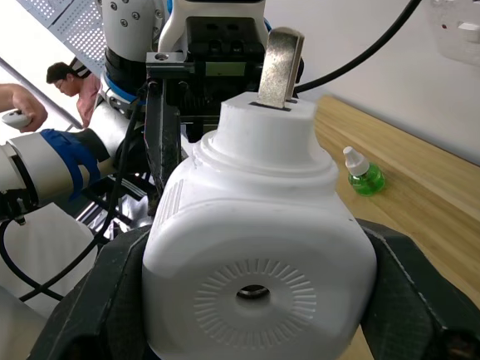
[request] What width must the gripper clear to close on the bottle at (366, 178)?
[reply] 41 mm
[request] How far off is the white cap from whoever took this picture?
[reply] 445 mm
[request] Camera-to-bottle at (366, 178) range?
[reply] 466 mm
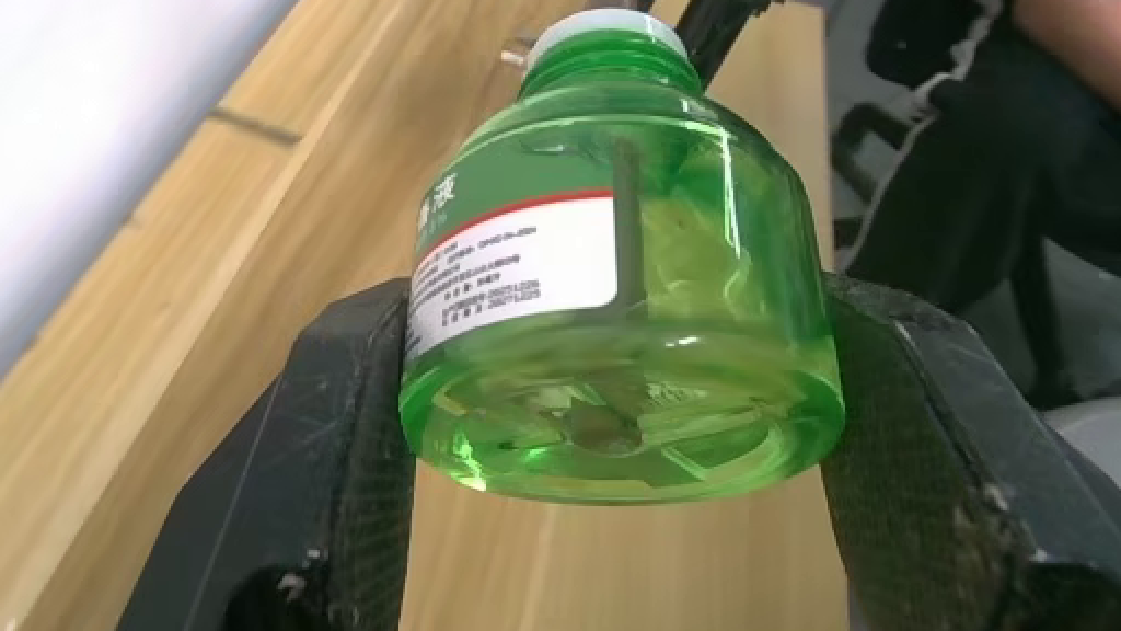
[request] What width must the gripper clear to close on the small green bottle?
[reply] 39 mm
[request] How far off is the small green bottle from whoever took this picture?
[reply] 71 mm
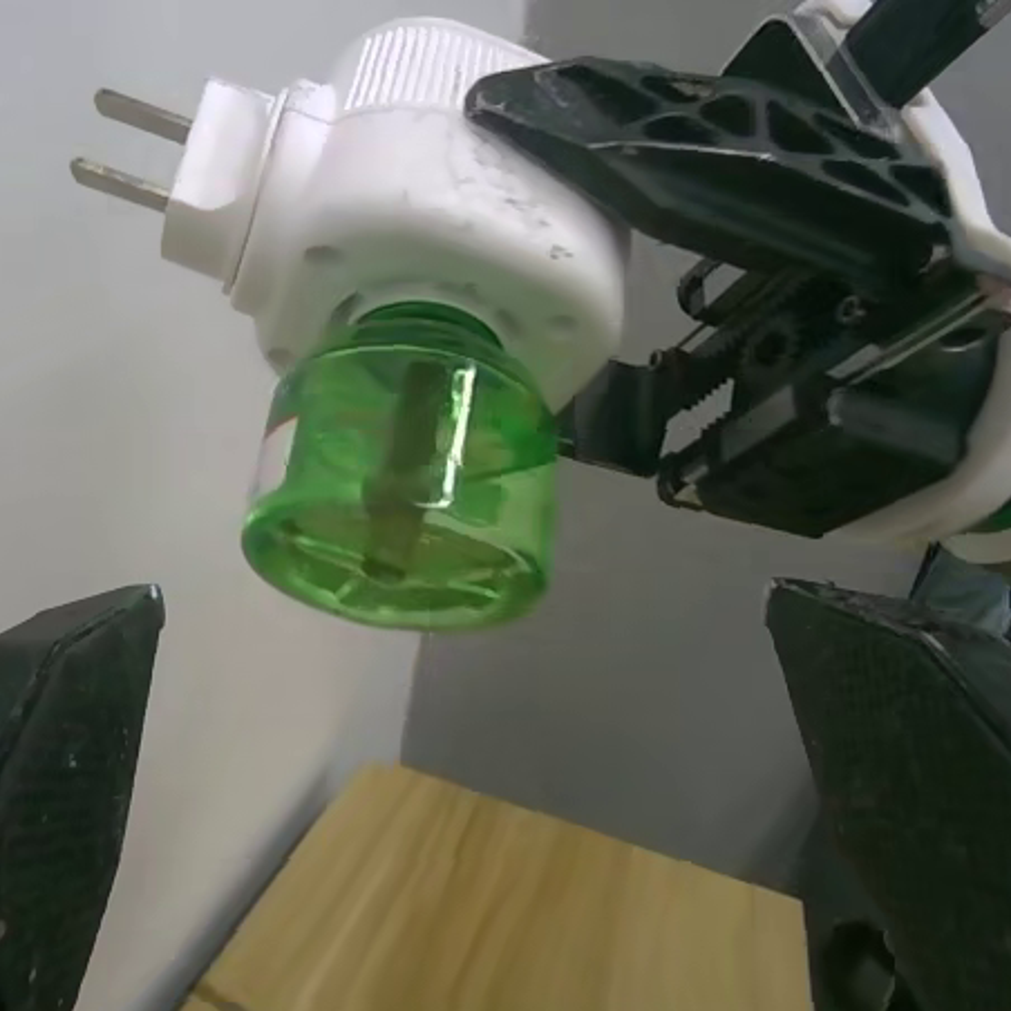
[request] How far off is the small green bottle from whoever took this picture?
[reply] 110 mm
